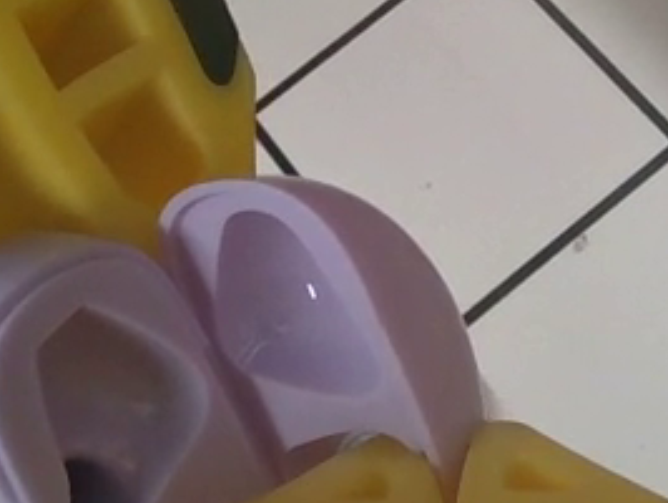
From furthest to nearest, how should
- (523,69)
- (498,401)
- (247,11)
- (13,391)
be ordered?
1. (247,11)
2. (523,69)
3. (498,401)
4. (13,391)

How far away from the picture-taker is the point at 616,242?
29.3 centimetres

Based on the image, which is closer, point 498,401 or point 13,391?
point 13,391

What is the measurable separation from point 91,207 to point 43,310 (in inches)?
0.48

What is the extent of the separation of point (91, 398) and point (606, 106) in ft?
0.81

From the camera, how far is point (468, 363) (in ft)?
0.29

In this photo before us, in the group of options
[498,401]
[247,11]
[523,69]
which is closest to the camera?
[498,401]

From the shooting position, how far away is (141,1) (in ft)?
0.30

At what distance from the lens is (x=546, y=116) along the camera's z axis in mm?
308

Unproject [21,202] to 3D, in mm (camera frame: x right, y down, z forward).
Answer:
(-27, -5, 91)

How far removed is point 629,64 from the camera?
0.30m

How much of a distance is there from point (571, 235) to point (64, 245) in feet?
0.77

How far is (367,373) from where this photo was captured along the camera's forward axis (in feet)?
0.28

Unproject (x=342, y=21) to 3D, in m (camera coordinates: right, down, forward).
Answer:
(0.003, -0.078, 0.333)

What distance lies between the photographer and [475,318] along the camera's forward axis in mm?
299

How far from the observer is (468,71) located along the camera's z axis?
0.32 meters

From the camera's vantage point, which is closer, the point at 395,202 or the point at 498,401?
the point at 498,401

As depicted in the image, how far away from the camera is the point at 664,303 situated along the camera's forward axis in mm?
286

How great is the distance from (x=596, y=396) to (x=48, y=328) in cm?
23.0

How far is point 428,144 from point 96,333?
23.8 centimetres

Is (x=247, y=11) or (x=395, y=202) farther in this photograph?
(x=247, y=11)

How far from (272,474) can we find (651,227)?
0.728ft

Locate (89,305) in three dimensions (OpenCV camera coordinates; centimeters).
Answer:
(-1.9, 0.4, 8.3)
